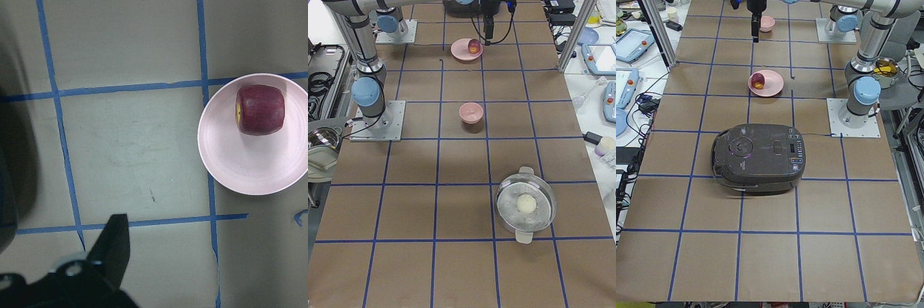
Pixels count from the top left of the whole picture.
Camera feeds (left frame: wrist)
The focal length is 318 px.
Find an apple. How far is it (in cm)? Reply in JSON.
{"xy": [260, 109], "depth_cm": 44.0}
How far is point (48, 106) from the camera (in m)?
0.512
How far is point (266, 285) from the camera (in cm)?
60.3
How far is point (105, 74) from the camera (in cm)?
50.2
